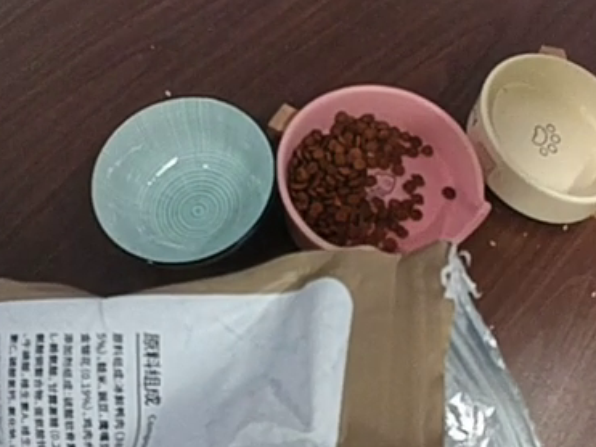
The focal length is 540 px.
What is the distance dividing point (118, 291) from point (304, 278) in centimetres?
23.0

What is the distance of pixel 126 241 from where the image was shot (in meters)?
0.299

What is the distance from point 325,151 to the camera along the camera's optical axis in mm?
347

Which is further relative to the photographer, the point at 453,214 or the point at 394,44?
the point at 394,44

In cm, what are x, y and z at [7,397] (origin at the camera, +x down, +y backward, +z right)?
(4.7, -13.7, -8.6)

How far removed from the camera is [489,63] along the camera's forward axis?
0.433 m

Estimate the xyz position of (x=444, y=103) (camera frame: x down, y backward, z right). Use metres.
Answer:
(-0.097, -0.412, 0.113)

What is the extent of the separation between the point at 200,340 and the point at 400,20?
1.273 ft

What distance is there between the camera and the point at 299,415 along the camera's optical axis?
0.112m

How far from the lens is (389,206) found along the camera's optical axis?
1.124 feet

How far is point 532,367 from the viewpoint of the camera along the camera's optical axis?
32.7 cm

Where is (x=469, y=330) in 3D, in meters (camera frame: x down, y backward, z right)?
(0.029, -0.140, 0.047)

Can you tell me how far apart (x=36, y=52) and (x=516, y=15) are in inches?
17.17

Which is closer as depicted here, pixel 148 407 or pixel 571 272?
pixel 148 407

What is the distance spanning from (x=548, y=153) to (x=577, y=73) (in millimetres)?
74

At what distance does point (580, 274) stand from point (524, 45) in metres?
0.220

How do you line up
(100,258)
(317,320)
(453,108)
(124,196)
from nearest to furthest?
(317,320) < (124,196) < (100,258) < (453,108)

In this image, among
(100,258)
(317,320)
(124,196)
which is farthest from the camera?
(100,258)

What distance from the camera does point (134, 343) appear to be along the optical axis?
14.3 centimetres

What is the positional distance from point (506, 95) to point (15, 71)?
1.331 ft

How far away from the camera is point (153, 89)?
410mm

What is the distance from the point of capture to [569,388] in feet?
1.052

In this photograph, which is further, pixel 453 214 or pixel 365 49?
pixel 365 49
